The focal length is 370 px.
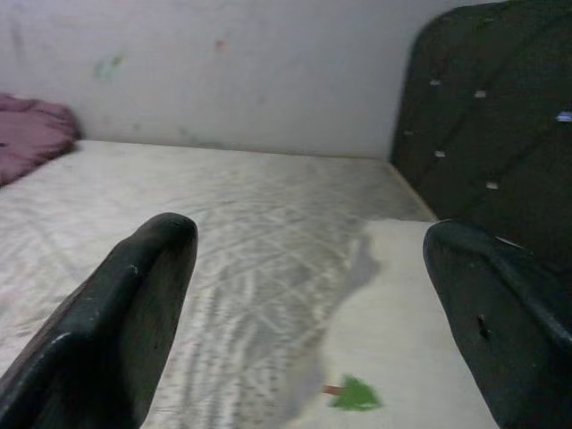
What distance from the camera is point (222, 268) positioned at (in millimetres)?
744

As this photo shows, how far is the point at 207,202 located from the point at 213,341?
508mm

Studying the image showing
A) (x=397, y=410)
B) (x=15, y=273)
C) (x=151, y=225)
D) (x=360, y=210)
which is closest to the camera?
(x=151, y=225)

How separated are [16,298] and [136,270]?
2.361ft

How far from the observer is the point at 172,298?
0.284 ft

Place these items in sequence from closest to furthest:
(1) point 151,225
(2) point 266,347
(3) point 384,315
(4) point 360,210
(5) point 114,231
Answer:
(1) point 151,225 → (3) point 384,315 → (2) point 266,347 → (5) point 114,231 → (4) point 360,210

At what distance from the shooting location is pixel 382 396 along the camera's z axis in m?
0.35

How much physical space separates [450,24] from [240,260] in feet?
3.02

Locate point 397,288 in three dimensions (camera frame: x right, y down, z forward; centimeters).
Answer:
(14.5, 9.9, 48.1)

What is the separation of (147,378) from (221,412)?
456 mm

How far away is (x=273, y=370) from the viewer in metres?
0.54

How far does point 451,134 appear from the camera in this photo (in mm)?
966

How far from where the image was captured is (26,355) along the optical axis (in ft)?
0.18

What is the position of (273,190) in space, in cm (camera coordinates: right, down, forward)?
(-4.7, -7.1, 111.4)

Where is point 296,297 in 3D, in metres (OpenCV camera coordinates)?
(0.015, 0.157, 0.685)

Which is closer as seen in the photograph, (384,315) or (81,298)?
(81,298)

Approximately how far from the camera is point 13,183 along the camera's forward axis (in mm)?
1026

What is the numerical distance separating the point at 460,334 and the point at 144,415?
73mm

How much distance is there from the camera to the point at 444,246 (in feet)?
0.30

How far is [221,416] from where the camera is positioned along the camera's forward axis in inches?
18.27

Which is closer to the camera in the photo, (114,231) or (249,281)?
(249,281)

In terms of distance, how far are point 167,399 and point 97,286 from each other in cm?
49.2

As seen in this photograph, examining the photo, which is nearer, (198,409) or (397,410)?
(397,410)
